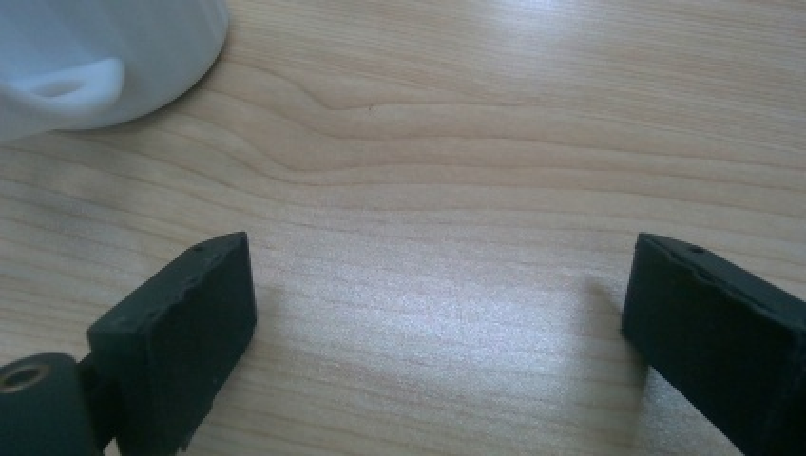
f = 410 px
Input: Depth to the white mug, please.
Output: I'd say 10.1 cm.
